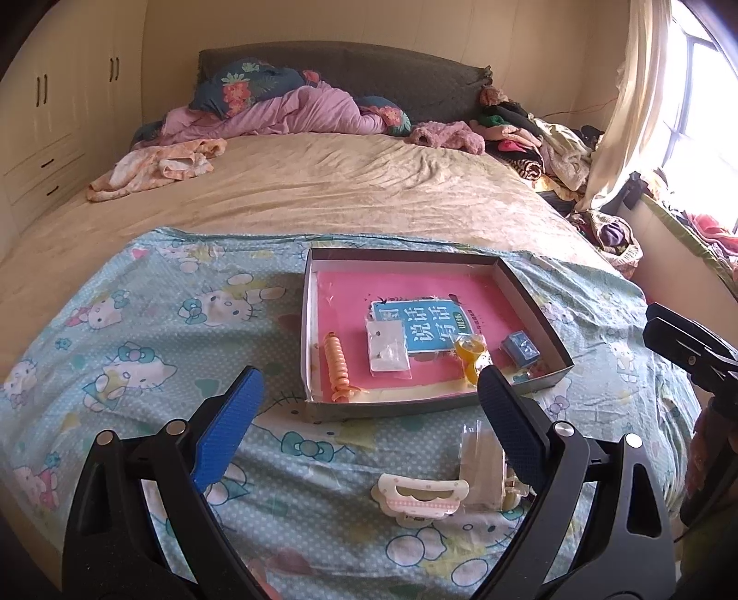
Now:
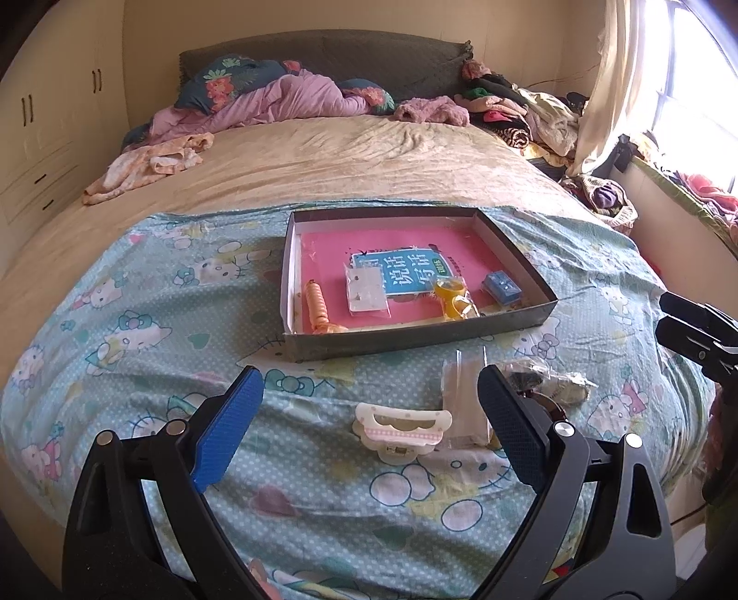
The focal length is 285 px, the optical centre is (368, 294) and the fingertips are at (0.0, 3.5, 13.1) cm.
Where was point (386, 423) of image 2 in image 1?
[407, 494]
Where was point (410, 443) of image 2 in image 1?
[430, 515]
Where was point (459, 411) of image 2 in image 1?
[475, 478]
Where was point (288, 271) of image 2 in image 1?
[306, 319]
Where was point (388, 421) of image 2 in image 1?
[409, 491]
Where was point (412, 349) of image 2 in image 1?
[431, 414]
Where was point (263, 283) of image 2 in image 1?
[278, 330]
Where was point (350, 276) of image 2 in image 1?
[372, 330]
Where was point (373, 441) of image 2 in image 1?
[394, 511]
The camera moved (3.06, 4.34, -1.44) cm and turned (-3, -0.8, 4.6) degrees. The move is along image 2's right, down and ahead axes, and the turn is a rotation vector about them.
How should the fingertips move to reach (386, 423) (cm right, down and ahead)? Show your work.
In image 1: (407, 494)
Lens distortion: too large to triangulate
Depth by eye ≈ 20.0 cm
Right of the camera ≈ 1.4 cm
Down from the camera ≈ 9.8 cm
Offset = (right, down, depth) − fingertips = (1.4, 9.8, 20.0) − (0.0, 3.5, 13.1) = (1.4, 6.3, 6.9) cm
Between the fingers? no
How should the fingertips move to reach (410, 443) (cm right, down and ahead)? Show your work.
In image 1: (430, 515)
Lens distortion: too large to triangulate
Depth by eye ≈ 18.5 cm
Right of the camera ≈ 3.1 cm
Down from the camera ≈ 10.9 cm
Offset = (right, down, depth) − fingertips = (3.1, 10.9, 18.5) − (0.0, 3.5, 13.1) = (3.1, 7.4, 5.4) cm
Between the fingers? no
